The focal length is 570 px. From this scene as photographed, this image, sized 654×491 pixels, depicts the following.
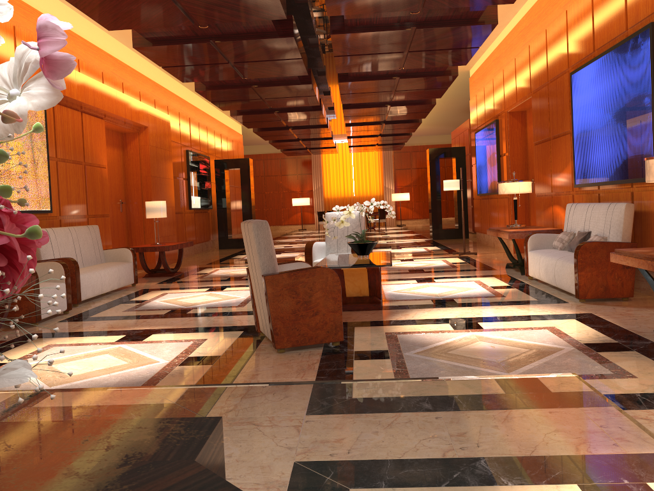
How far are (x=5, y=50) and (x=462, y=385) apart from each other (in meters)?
7.46

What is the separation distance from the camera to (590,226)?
6137mm

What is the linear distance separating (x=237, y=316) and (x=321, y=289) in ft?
5.81

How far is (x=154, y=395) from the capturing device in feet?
2.99

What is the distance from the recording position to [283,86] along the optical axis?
10.4m

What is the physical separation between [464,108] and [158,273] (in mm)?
13189

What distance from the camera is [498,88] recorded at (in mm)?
10930

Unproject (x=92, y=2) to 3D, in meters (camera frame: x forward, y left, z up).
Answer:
(5.90, 2.45, 2.30)

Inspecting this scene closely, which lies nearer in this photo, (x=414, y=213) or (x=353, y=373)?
(x=353, y=373)

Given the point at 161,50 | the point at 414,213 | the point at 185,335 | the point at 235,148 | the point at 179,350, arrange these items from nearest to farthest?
1. the point at 179,350
2. the point at 185,335
3. the point at 161,50
4. the point at 235,148
5. the point at 414,213

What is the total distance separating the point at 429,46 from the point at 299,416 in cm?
809

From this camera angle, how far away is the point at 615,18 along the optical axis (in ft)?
19.7

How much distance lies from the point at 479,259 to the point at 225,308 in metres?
5.25

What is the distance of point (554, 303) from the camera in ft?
17.9

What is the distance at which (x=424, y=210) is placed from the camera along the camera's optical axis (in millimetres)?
26910

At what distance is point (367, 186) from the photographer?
26.9 metres

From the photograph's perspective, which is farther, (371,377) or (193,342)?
(193,342)

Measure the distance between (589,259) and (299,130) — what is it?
38.6ft

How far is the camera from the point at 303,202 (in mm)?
26102

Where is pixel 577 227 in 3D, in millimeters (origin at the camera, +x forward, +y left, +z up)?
(6496, -2877, -51)

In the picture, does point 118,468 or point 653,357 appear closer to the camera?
point 118,468

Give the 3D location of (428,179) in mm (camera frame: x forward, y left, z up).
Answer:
(15649, -2817, 1184)

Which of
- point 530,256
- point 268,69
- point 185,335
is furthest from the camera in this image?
point 268,69
